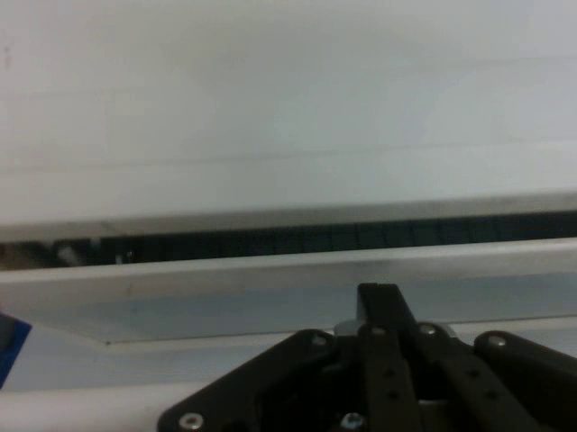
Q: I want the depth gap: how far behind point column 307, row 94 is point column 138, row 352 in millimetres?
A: 282 mm
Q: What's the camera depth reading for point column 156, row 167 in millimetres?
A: 192 mm
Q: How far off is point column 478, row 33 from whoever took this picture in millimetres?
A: 207 mm
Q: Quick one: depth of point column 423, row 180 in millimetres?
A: 187 mm
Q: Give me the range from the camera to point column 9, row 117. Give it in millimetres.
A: 201 mm
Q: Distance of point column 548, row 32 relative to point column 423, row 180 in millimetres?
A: 78 mm
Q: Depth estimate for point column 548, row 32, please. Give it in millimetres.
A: 206 mm
